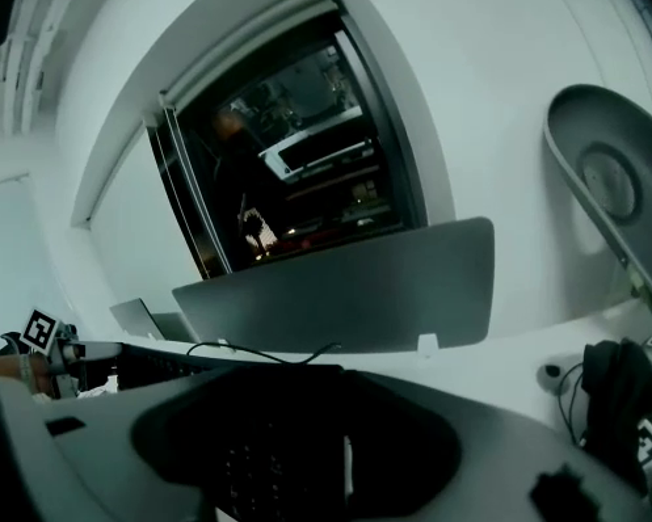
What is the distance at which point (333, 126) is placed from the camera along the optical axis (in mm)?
628

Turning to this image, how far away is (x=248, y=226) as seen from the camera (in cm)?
80.7

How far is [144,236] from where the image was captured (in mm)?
754

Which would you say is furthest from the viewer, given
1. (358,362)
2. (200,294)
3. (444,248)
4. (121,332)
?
(121,332)

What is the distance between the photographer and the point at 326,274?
35.4 cm

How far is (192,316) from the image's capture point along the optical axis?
0.541m

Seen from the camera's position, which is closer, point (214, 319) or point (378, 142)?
point (214, 319)

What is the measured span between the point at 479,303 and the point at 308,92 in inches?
31.09

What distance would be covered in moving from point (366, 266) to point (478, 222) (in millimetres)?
184

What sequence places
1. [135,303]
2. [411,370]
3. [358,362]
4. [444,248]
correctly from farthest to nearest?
[135,303] → [358,362] → [411,370] → [444,248]

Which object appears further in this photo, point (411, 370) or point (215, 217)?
point (215, 217)

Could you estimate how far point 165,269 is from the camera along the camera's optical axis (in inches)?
31.09

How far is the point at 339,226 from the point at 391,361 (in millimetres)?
523

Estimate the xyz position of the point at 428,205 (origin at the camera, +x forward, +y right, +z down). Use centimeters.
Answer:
(52.6, 28.7, -15.5)

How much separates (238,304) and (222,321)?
11.5 cm

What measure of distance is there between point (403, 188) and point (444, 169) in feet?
0.873

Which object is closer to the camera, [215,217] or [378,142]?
[378,142]

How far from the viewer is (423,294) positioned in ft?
1.055

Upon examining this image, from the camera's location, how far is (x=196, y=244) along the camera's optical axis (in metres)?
0.725

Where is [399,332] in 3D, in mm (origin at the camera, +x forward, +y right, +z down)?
(363, 144, 135)

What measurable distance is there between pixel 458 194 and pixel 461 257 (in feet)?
0.398

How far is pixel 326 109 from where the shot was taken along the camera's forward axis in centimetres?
60.8

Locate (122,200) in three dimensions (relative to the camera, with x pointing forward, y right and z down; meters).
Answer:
(0.716, -1.076, -0.354)
